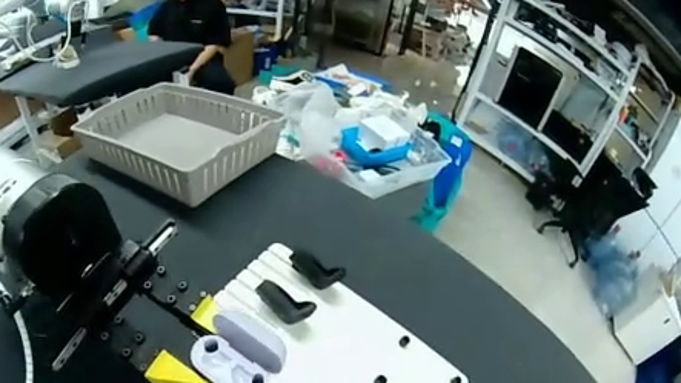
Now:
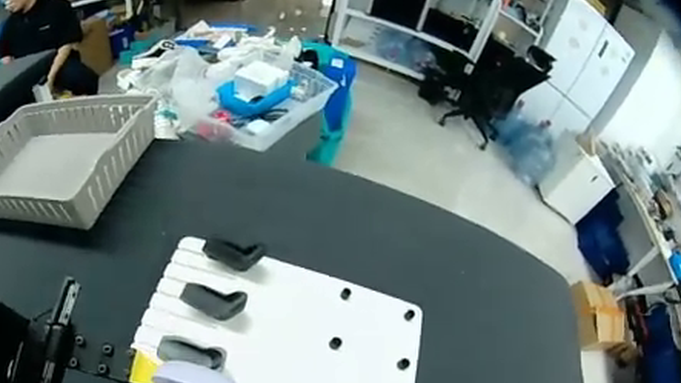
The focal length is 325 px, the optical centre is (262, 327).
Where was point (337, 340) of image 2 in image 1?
[382, 379]
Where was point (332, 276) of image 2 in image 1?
[397, 322]
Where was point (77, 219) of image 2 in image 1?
[186, 194]
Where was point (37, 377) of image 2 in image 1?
[108, 287]
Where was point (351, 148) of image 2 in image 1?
[450, 229]
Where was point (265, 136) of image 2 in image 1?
[373, 186]
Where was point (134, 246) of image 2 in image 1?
[228, 235]
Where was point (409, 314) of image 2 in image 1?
[456, 381]
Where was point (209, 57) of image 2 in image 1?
[342, 100]
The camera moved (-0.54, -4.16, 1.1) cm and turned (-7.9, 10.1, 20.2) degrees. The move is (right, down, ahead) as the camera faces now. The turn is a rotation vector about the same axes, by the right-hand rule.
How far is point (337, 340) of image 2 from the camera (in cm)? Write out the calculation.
Same point in image 1: (382, 379)
Lens distortion: too large to triangulate
Depth ≈ 32.7 cm
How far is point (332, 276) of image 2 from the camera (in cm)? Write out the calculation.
Same point in image 1: (397, 322)
Lens distortion: too large to triangulate
Depth ≈ 37.3 cm
